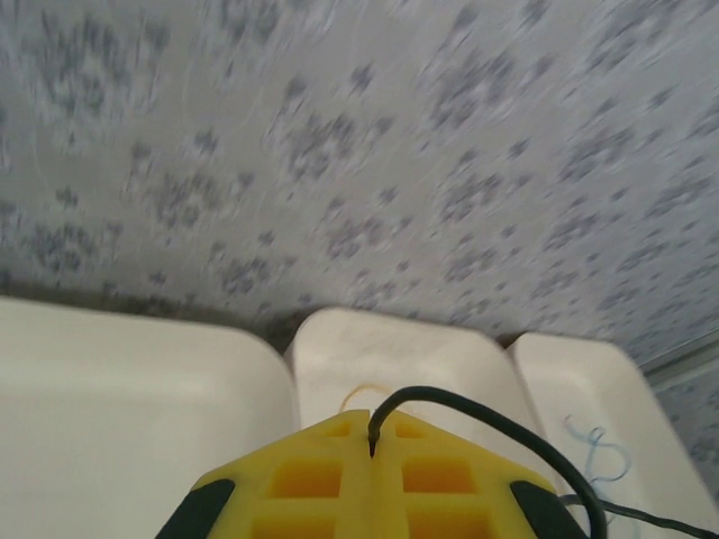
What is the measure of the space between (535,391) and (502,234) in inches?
12.16

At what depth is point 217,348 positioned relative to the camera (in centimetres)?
32.3

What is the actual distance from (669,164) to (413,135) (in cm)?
20.2

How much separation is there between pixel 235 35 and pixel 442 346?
36.3 cm

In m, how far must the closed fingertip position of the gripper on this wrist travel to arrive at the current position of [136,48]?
0.188

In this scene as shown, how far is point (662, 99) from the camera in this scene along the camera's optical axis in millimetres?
264

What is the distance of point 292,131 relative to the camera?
0.235m

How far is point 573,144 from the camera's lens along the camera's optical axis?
28.1 cm

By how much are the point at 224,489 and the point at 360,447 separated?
0.023 metres

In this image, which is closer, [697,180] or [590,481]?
[697,180]

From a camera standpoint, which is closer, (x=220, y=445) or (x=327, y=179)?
(x=327, y=179)

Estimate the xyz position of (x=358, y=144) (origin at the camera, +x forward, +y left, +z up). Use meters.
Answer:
(0.250, 0.003, 0.072)

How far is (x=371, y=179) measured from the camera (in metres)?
0.274

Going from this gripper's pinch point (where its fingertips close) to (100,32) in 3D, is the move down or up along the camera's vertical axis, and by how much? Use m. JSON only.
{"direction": "up", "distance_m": 0.133}

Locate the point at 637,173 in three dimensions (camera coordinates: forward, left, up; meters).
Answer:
(0.317, -0.198, 0.070)

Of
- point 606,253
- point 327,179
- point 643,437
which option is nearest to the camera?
point 327,179

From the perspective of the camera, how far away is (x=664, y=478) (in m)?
0.546

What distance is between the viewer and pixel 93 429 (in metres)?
0.305

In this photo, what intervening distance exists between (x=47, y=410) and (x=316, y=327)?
0.199 metres

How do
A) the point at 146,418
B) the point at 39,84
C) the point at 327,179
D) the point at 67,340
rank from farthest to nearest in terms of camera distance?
the point at 146,418
the point at 67,340
the point at 327,179
the point at 39,84

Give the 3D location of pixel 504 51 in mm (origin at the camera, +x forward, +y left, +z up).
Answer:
(219, -70, 110)

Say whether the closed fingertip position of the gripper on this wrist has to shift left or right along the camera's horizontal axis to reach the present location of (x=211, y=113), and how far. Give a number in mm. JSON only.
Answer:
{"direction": "left", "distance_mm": 77}

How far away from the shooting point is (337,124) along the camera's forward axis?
0.775ft

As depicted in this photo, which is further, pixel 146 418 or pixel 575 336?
pixel 575 336

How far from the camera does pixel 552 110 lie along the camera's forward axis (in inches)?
10.06

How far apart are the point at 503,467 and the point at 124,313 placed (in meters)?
0.343

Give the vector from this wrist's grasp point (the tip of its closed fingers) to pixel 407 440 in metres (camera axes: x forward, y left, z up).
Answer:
(-0.017, -0.006, 0.006)
